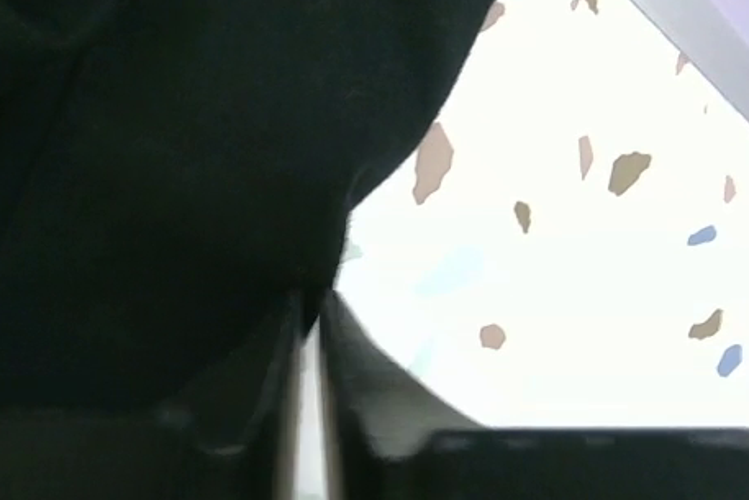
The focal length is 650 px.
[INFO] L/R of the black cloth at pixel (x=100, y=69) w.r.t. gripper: left
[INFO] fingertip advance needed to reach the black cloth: 20 mm
